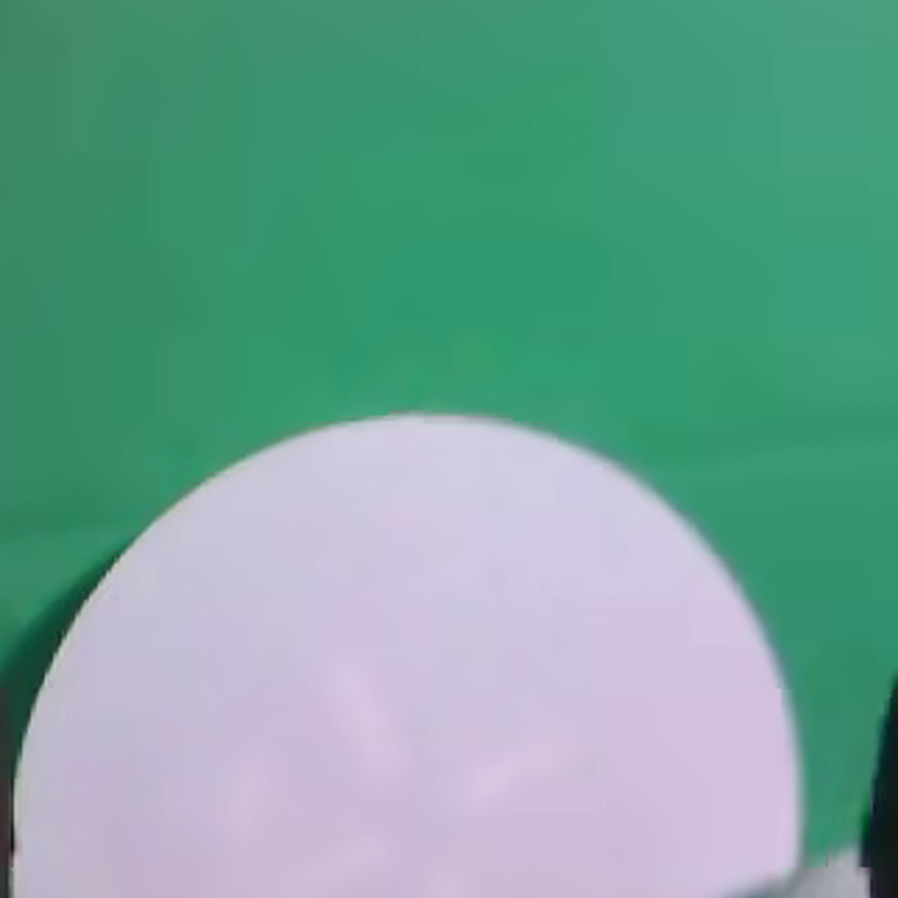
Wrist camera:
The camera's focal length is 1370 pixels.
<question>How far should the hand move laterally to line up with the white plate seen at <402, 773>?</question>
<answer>0.6 cm left</answer>
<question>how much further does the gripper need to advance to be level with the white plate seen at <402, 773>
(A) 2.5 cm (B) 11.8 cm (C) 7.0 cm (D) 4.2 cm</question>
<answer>(C)</answer>
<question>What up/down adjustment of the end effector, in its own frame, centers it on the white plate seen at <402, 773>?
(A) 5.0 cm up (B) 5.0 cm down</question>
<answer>(B)</answer>
